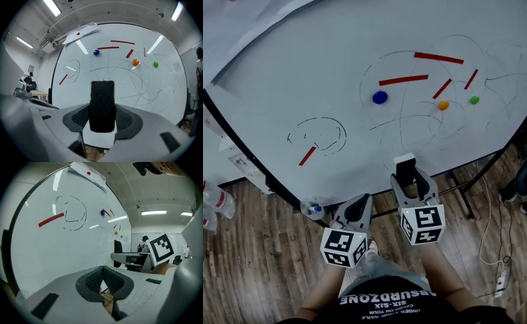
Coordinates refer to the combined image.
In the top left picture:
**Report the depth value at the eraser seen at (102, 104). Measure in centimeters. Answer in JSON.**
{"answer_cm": 8.4}

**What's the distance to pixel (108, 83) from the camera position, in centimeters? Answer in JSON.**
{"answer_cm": 9.3}

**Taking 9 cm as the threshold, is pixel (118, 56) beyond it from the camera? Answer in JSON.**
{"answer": true}

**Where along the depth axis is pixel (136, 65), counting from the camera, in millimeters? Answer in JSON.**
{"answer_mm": 169}

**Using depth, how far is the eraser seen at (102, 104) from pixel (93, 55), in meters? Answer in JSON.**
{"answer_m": 0.214}

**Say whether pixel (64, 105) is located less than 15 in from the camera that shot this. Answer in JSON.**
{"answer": true}

